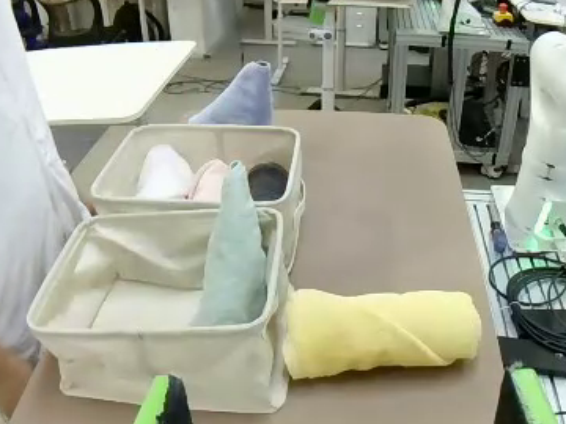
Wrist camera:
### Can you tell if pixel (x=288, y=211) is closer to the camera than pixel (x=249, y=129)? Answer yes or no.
yes

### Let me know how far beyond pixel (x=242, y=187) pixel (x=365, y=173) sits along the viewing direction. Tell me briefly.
Pixel (x=365, y=173) is 0.377 meters farther back.

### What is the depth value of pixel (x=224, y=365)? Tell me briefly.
About 0.575 meters from the camera.

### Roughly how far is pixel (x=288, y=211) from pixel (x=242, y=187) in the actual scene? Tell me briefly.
Estimated: 0.108 meters.

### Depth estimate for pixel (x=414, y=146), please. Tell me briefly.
About 1.121 meters from the camera.

